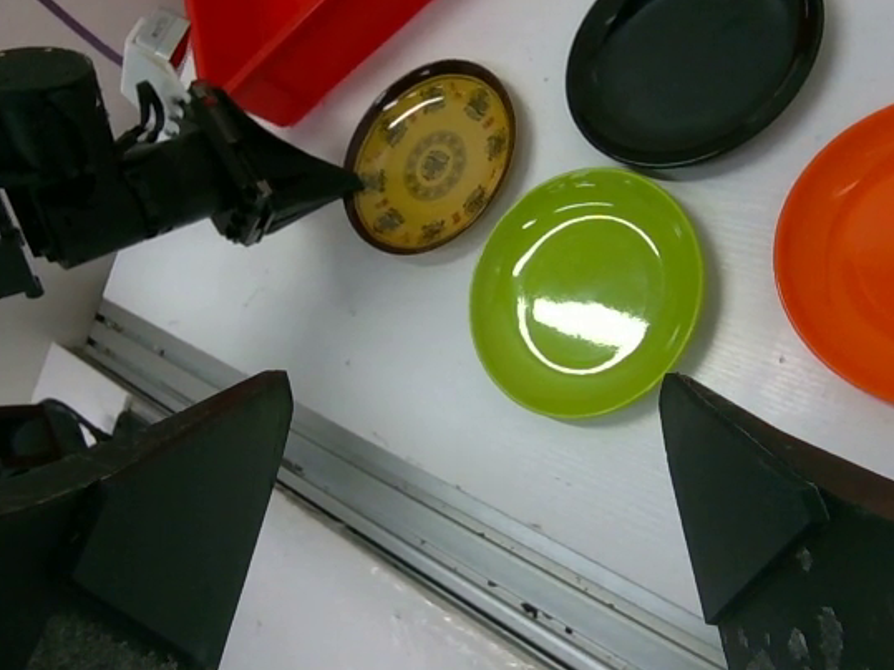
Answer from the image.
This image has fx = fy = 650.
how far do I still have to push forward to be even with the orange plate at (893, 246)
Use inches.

approx. 5.5 inches

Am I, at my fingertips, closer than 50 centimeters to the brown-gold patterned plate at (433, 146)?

yes

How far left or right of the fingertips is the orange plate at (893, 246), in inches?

right 7.7 inches

